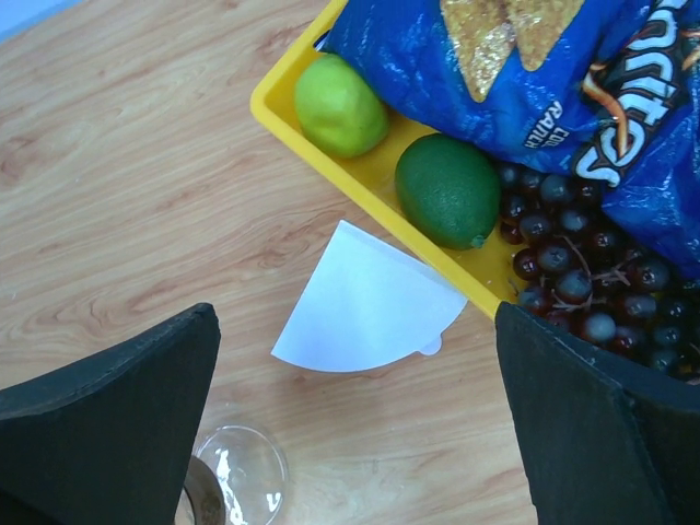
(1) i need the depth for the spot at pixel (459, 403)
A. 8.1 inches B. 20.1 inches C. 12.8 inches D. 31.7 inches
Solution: C
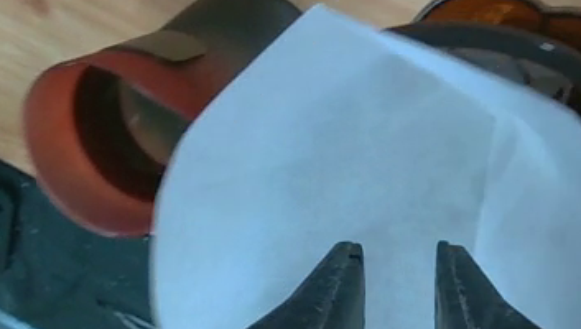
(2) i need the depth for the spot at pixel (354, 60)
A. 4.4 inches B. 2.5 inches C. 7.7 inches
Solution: A
